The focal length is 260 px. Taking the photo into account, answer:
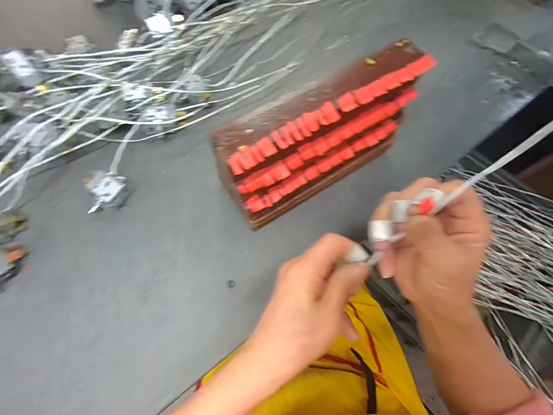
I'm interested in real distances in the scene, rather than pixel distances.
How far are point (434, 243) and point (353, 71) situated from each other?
17.6cm

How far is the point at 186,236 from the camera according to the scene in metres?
0.343

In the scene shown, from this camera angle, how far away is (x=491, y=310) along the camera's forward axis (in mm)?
546

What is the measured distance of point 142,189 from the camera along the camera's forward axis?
363 millimetres

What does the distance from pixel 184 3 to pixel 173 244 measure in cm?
43.9

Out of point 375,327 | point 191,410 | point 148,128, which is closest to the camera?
point 191,410

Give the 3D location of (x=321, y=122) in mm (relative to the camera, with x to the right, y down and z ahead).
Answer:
(42, -79, 238)

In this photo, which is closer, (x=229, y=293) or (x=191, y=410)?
(x=191, y=410)

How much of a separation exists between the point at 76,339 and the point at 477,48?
0.766 meters

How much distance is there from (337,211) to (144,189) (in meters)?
0.273

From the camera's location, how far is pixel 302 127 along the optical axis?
0.235 meters

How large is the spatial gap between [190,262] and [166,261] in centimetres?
3.1

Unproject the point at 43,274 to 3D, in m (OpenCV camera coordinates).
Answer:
(-0.286, 0.083, 0.315)

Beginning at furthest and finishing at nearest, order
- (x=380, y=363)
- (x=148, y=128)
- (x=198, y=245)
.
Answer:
(x=380, y=363) > (x=148, y=128) > (x=198, y=245)

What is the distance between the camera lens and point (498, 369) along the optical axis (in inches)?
9.52

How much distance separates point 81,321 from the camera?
29.8 centimetres

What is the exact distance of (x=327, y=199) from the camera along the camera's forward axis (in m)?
0.362

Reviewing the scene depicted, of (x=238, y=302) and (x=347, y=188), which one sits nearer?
(x=238, y=302)

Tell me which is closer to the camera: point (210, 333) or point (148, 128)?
point (210, 333)

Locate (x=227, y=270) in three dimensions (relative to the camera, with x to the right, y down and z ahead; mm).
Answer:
(-64, 82, 333)

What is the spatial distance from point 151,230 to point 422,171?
39.1 cm

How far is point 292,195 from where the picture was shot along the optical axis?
323 mm

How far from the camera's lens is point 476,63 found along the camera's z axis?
46.8 centimetres
